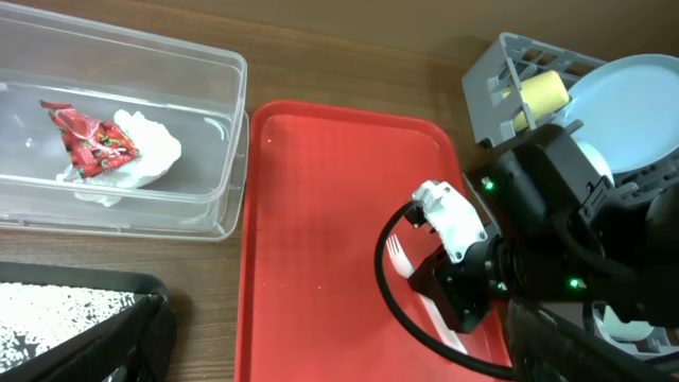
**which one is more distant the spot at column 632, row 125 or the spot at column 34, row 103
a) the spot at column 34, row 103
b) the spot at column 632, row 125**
b) the spot at column 632, row 125

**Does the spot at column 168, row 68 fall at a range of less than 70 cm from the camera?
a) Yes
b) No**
a) Yes

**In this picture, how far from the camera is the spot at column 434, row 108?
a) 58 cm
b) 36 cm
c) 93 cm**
a) 58 cm

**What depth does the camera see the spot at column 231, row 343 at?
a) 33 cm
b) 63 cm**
a) 33 cm

